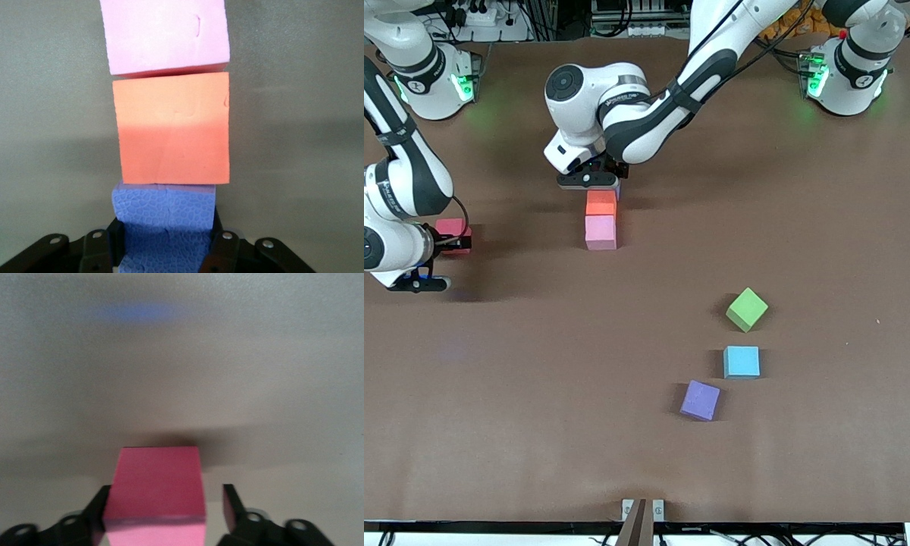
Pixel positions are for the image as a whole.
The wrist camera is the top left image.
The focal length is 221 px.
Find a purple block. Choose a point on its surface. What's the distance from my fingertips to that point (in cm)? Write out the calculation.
Where the fingertips would meet: pixel (170, 222), depth ≈ 16.4 cm
Purple block: pixel (165, 38), depth ≈ 11.1 cm
Forward = object depth - fingertip depth = 11.1 - 16.4 = -5.3 cm
Right of the fingertips ≈ 0.1 cm
Down from the fingertips ≈ -11.3 cm
Straight-line distance = √(forward² + right² + down²) = √((-5.3)² + 0.1² + (-11.3)²) = 12.5 cm
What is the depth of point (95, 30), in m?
0.168
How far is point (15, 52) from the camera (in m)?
0.178
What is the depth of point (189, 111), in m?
0.115
